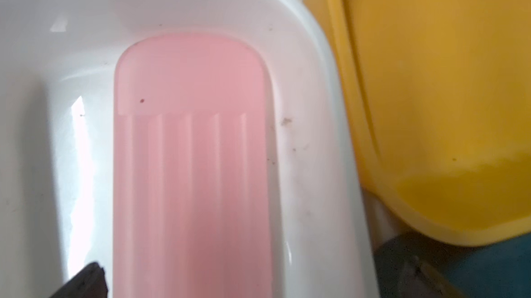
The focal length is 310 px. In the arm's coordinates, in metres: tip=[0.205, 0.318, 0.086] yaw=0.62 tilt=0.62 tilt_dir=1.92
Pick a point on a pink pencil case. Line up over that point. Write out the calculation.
Pink pencil case: pixel (194, 211)
Spot straight below the gripper: (233, 231)
Gap right in the picture ≈ -0.019 m
Gap up in the picture ≈ 0.009 m
Picture right, in the arm's axes = (cos(yaw), sin(yaw)) = (cos(0.62), sin(0.62)) = (0.814, 0.581)
Picture up, in the arm's axes = (-sin(yaw), cos(yaw)) = (-0.581, 0.814)
Move = gap right × picture right + gap up × picture up = -0.019 × (0.814, 0.581) + 0.009 × (-0.581, 0.814) = (-0.021, -0.004) m
Target = tip + move = (0.205, 0.318) + (-0.021, -0.004) = (0.184, 0.314) m
Distance to move = √((-0.021)² + (-0.004)²) = 0.021 m
Lined up already (within 0.02 m)? 0.021 ≥ 0.02, so no
